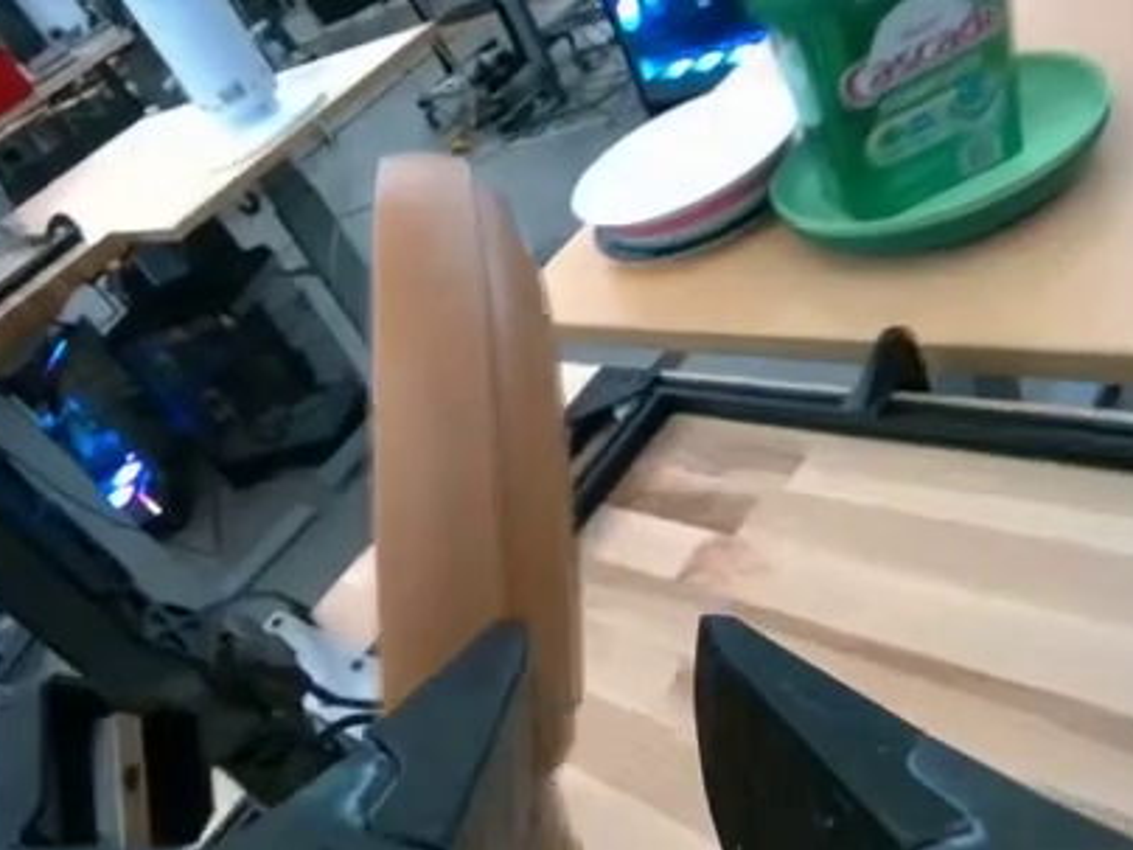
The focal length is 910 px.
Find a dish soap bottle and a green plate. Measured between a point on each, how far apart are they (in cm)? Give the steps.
Dish soap bottle: pixel (898, 65), depth: about 64.8 cm
Green plate: pixel (1061, 82), depth: about 69.6 cm
Offset across the image: about 14.6 cm
Depth offset = 69.6 - 64.8 = 4.8 cm
Total distance = sqrt(offset across the image^2 + depth offset^2) = sqrt(14.6^2 + 4.8^2) = 15.4 cm
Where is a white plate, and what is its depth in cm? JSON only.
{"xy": [694, 150], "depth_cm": 87.6}
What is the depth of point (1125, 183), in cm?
63.8
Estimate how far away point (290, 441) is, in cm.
251.0
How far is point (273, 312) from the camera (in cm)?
245.1
